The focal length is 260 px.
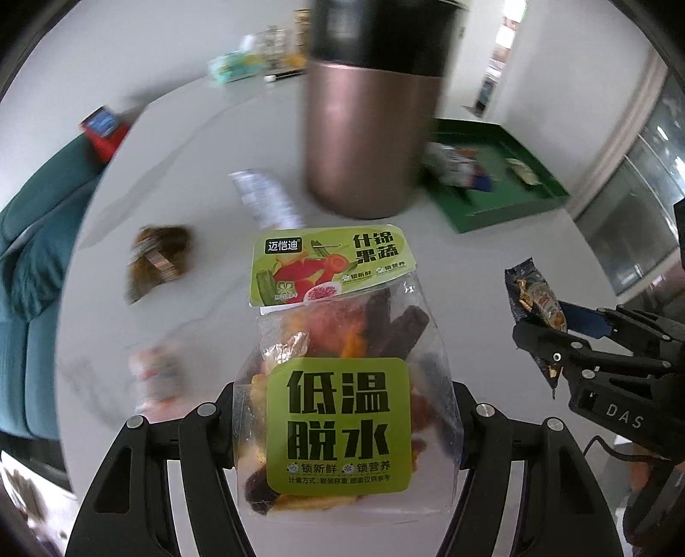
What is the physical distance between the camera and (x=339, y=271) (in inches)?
4.13

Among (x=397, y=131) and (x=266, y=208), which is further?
(x=266, y=208)

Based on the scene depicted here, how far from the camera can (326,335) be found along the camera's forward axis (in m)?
0.081

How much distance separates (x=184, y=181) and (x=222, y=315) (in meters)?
0.216

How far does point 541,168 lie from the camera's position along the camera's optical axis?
35.4 centimetres

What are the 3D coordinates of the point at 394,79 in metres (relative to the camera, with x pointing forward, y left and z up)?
(0.143, -0.037, 0.151)

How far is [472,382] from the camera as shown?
0.197 m

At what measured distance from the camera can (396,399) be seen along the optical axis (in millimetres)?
65

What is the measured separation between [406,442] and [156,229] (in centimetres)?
25.4

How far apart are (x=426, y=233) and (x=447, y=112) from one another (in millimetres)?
408

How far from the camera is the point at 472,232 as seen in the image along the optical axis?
0.278m

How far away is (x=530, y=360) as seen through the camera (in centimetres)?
20.8

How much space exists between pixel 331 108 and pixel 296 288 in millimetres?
167

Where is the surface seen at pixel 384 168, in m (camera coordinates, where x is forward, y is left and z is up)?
(0.217, -0.037, 0.108)

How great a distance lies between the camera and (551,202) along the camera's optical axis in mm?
296

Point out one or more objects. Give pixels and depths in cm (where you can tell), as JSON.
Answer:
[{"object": "pink candy bag", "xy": [158, 377], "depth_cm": 16.3}, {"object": "tall copper-coloured canister", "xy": [367, 120], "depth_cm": 17.7}, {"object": "cookies", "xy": [534, 300], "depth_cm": 14.0}, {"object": "white snack pack", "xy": [266, 201], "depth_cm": 25.3}, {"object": "teal sofa", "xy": [25, 266]}, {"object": "white table", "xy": [492, 266], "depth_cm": 25.7}]

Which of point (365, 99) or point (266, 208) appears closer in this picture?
point (365, 99)

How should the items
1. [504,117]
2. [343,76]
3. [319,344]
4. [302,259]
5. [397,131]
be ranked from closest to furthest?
[319,344] → [302,259] → [343,76] → [397,131] → [504,117]
